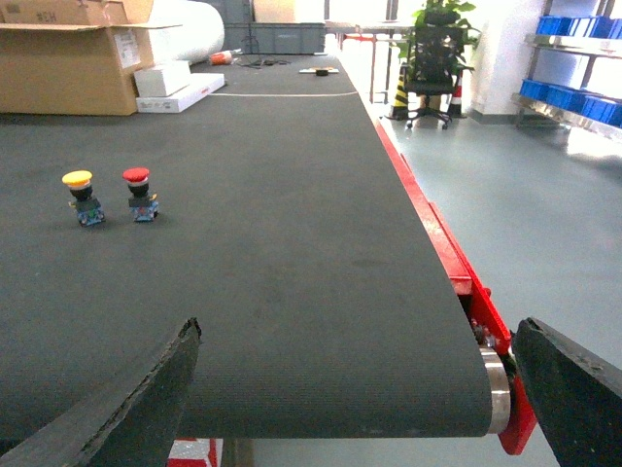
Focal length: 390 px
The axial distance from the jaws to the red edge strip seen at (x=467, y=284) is 32.7 centimeters.
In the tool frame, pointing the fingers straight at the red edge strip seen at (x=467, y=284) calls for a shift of 17.7 centimeters right and 22.4 centimeters down.
